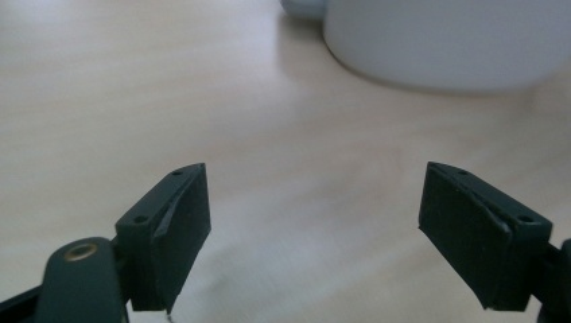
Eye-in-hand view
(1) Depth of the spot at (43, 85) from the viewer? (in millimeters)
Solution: Approximately 201 mm.
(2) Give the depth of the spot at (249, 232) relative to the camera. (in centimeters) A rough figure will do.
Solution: Estimated at 16 cm.
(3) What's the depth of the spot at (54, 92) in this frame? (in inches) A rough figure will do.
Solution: Looks like 8 in.
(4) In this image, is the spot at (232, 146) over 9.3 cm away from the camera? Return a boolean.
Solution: true
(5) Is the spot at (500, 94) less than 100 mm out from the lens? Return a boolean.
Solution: false
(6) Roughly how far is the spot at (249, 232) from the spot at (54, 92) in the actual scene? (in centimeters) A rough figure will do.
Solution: 17 cm or so.
